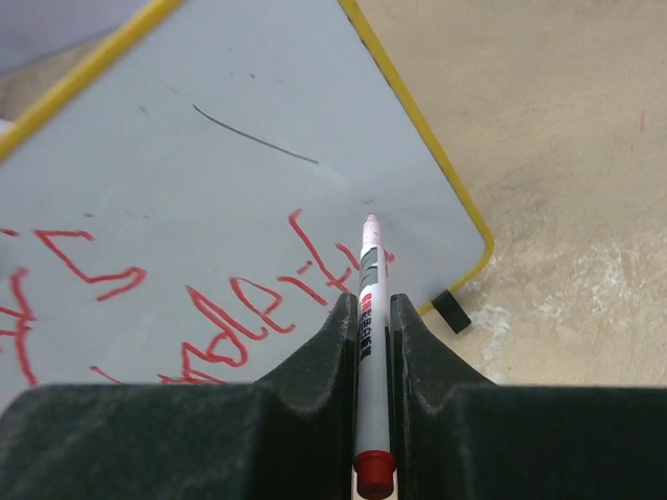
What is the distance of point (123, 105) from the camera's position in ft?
0.568

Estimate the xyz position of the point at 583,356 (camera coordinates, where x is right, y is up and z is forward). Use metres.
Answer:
(0.147, -0.063, 0.251)

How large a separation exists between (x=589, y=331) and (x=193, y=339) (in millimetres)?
225

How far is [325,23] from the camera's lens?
0.175 meters

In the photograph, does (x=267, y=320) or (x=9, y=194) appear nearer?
(x=9, y=194)

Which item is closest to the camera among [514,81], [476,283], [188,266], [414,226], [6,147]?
[6,147]

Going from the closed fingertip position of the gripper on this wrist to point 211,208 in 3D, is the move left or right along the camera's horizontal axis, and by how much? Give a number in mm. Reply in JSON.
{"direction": "left", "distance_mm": 66}

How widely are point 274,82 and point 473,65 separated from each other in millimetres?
234

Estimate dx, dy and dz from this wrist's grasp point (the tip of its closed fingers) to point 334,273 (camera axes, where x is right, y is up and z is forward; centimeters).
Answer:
(-1.3, 1.6, 9.5)

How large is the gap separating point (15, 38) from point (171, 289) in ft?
2.154

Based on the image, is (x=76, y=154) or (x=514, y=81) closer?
(x=76, y=154)

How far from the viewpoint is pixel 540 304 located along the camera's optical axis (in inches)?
10.69

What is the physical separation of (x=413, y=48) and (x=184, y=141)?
0.892ft

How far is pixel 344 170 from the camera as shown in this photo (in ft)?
0.691

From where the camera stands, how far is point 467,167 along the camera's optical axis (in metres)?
0.326

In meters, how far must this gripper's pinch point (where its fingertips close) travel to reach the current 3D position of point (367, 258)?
0.040

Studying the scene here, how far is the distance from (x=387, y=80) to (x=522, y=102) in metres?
0.180

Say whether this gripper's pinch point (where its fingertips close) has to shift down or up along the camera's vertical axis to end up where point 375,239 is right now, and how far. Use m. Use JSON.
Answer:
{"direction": "up", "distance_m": 0.033}

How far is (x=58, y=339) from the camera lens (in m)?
0.221

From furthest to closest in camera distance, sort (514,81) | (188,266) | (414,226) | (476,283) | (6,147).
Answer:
(514,81), (476,283), (414,226), (188,266), (6,147)

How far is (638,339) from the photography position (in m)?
0.242

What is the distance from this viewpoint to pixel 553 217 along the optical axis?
28.6 cm

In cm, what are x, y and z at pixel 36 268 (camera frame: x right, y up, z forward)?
(-12.2, -0.8, 19.9)

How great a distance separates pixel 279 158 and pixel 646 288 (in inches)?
8.74

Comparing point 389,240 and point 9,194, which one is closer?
point 9,194

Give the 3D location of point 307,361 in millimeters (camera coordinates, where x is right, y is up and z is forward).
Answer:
(-5, -23, 96)

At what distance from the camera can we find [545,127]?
1.018 feet
